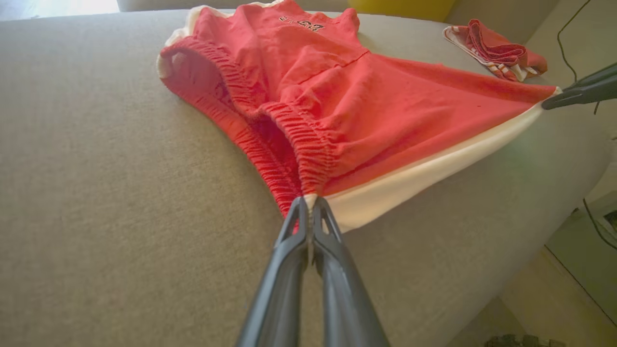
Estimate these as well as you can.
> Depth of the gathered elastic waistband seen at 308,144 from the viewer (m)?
Approximately 0.121 meters.
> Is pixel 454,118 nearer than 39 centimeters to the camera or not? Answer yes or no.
Yes.
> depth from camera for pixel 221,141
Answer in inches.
Approximately 7.1 inches.
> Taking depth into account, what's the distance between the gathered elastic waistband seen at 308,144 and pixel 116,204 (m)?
Approximately 0.121 meters.
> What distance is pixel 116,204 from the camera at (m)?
Approximately 0.138 meters.
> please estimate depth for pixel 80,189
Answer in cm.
Approximately 13.8 centimeters.
